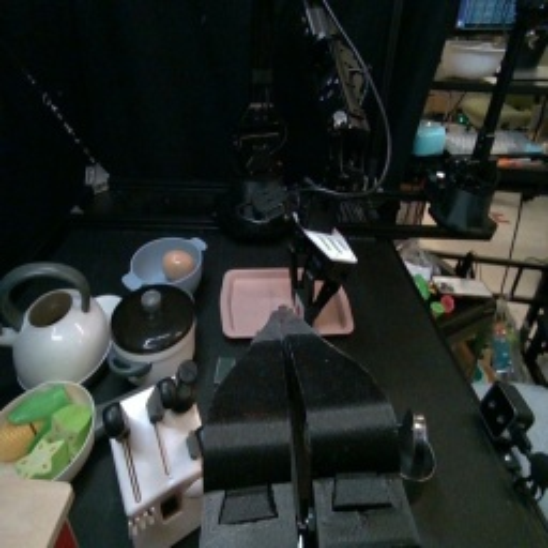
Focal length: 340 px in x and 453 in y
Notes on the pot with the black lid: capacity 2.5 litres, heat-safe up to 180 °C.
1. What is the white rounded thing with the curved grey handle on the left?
It is a kettle.
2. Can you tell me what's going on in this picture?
A black robot gripper reaches over a dark table set with a kettle, a lidded pot, bowls of pretend food, a toaster and a pink tray, with more robot equipment behind.
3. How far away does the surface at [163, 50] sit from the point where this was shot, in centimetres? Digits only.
83.2
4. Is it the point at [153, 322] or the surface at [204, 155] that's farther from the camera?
surface at [204, 155]
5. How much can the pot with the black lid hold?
The pot can hold 2.5 litres.
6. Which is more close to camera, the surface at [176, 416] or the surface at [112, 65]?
surface at [176, 416]
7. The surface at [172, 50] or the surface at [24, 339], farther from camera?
surface at [172, 50]
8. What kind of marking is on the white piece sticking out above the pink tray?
Stripes
